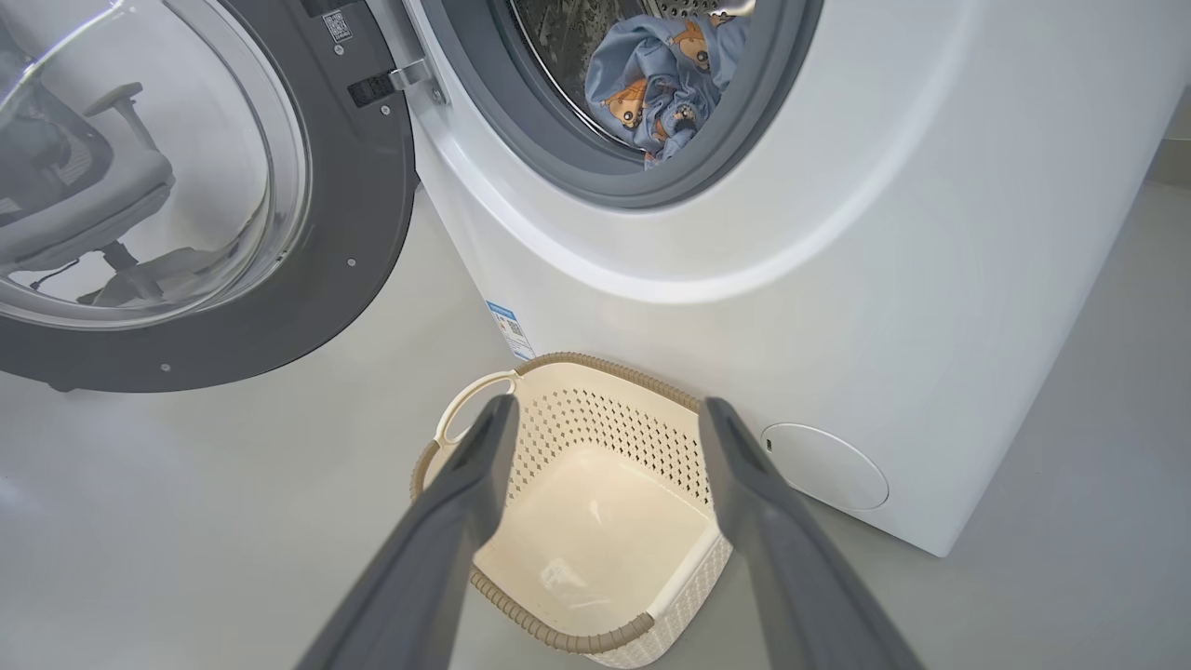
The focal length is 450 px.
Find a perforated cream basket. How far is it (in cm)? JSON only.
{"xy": [597, 569], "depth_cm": 44.8}
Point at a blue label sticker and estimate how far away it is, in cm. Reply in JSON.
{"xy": [506, 319], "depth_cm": 63.3}
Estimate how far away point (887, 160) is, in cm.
20.5
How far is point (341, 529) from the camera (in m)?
0.553
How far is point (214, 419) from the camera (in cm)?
82.8
